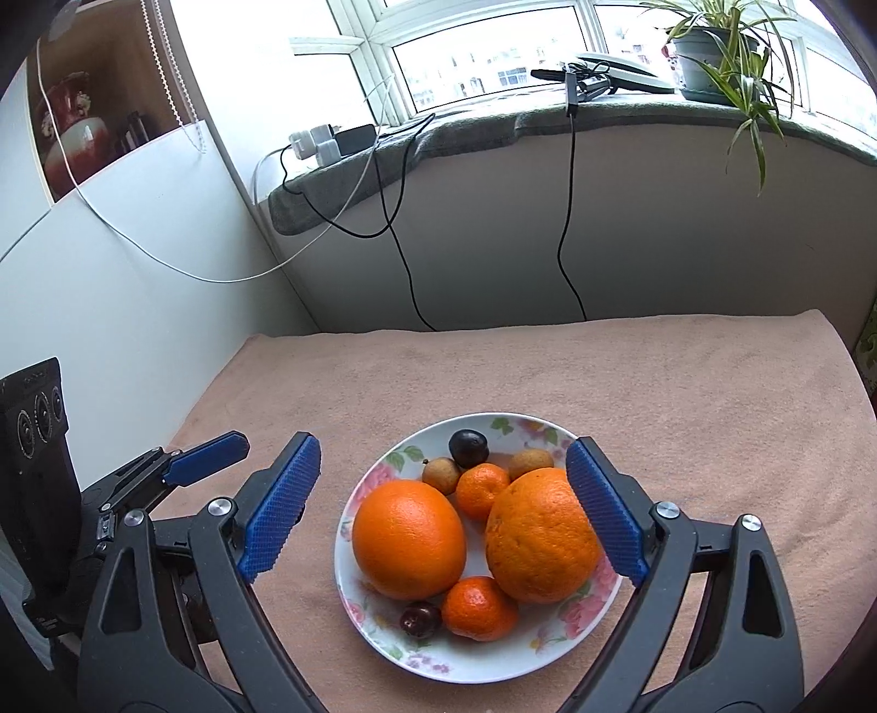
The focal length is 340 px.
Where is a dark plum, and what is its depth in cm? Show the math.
Location: (468, 447)
Edge pixels: (451, 455), (487, 439)
Size in the image = √((487 − 451)² + (455 − 439)²) = 39 px
Actual size ≈ 2.6 cm
Distance = focal length × actual size ÷ size in the image = 340 × 2.6 ÷ 39 = 22.7 cm
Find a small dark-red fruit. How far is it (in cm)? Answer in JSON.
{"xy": [419, 617], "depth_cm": 13.6}
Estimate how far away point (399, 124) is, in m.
0.99
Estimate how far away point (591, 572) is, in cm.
11.9
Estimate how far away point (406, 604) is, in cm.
16.0
